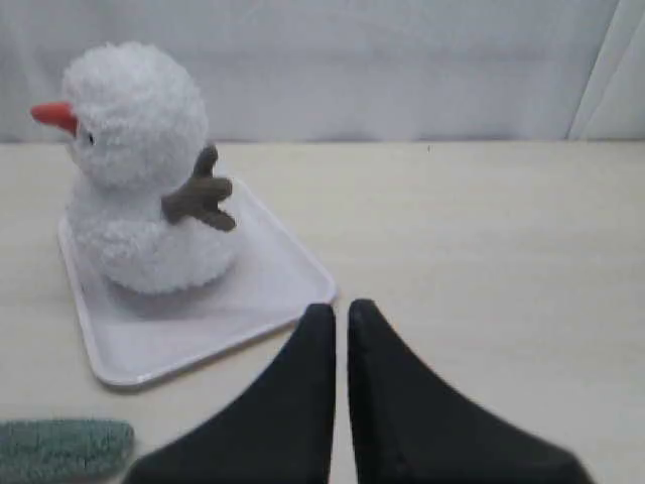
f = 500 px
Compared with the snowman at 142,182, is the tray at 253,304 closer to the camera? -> No
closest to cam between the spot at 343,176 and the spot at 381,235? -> the spot at 381,235
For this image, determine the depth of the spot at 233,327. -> Close to 39.7 cm.
